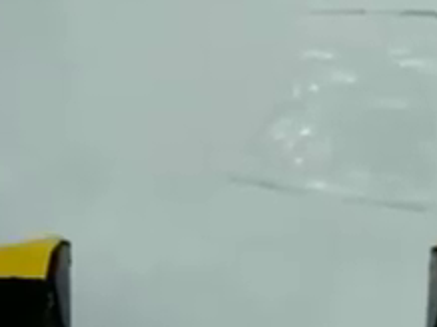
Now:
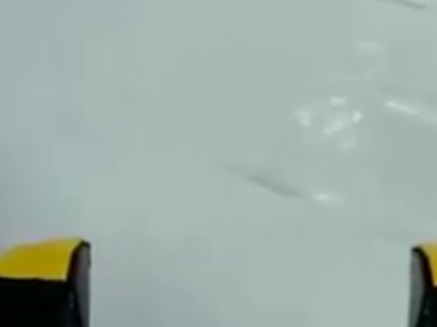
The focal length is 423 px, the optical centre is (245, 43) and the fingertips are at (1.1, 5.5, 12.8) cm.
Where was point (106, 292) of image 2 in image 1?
[89, 303]
